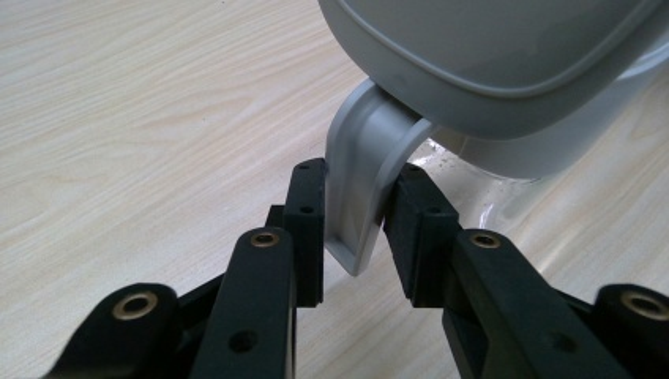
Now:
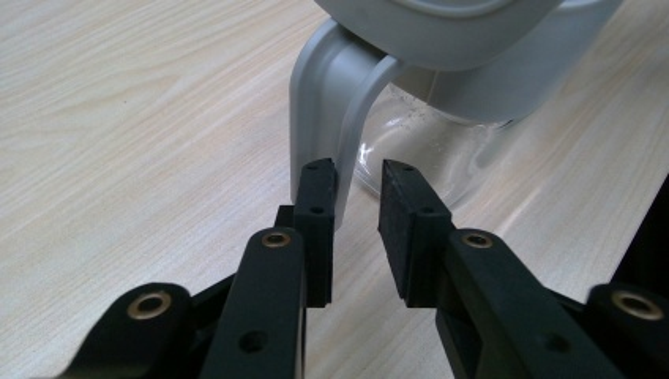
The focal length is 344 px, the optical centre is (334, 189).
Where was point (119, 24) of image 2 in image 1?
[200, 48]
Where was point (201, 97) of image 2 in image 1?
[272, 119]
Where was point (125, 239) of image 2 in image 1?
[200, 247]
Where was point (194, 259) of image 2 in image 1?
hidden
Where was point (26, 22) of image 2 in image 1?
[123, 44]
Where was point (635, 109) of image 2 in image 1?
out of view
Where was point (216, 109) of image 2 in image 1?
[286, 131]
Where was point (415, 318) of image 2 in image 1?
hidden
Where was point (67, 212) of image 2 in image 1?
[150, 217]
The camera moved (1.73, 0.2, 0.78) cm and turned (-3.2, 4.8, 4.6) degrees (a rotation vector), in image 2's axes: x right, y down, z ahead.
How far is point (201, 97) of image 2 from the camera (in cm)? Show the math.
Same point in image 1: (272, 119)
Lens distortion: small
With the camera's turn undone = (272, 119) rotated by (3.2, -4.8, -4.6) degrees = (234, 104)
Shift in x = 234 - 201 = 33 px
Pixels from centre = 234 - 334 = -100 px
Depth = (focal length · move right - pixels from centre · move ahead) / shift = (344 · 1.73 - (-100) · 0.78) / 33 = (595.12 - (-78)) / 33 = 673.12 / 33 = 20.4 cm
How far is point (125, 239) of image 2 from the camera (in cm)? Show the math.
Same point in image 1: (200, 247)
Lens distortion: small
With the camera's turn undone = (200, 247) rotated by (3.2, -4.8, -4.6) degrees = (172, 241)
Shift in x = 172 - 125 = 47 px
Pixels from centre = 172 - 334 = -162 px
Depth = (focal length · move right - pixels from centre · move ahead) / shift = (344 · 1.73 - (-162) · 0.78) / 47 = (595.12 - (-126.36)) / 47 = 721.48 / 47 = 15.4 cm
